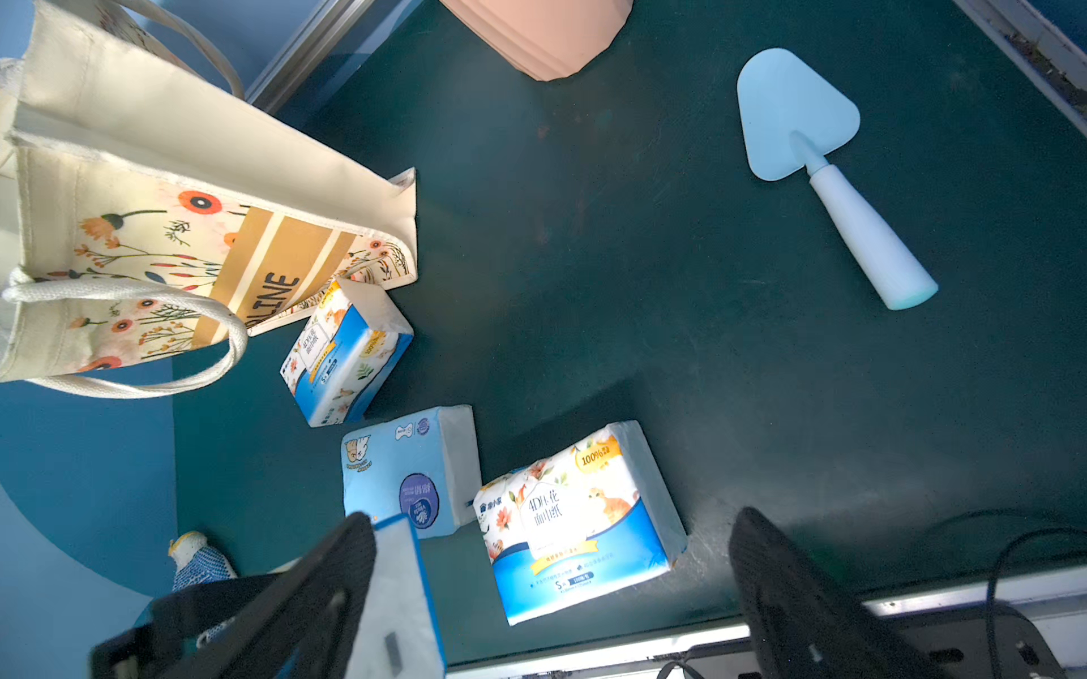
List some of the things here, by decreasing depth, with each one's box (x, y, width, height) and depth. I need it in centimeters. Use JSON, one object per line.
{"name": "blue white tissue pack", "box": [280, 278, 133, 149], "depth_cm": 39.3}
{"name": "blue white tissue pack", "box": [341, 405, 140, 134], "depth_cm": 34.4}
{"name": "light blue trowel", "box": [737, 48, 201, 262], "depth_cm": 28.7}
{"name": "blue white tissue pack", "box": [474, 421, 213, 204], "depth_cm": 25.5}

